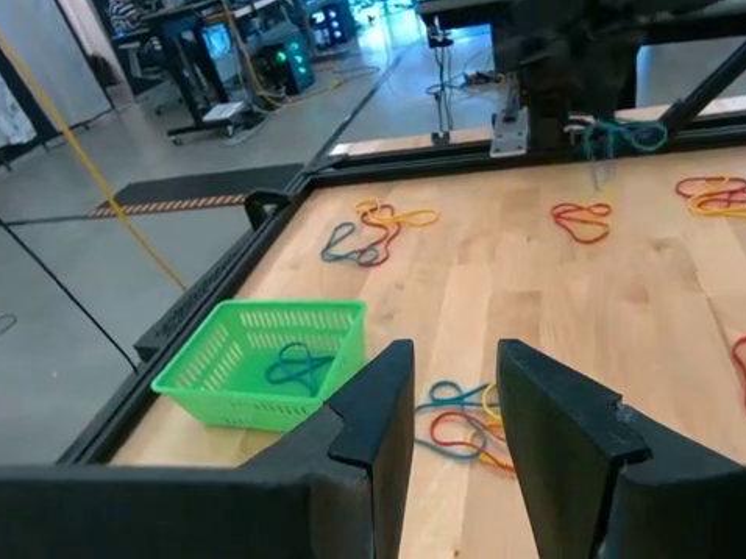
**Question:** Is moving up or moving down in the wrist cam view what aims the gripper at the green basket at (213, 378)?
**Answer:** down

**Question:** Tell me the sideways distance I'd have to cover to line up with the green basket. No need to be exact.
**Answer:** 0.19 m to the left

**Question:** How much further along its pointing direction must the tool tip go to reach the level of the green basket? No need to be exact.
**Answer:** 0.30 m

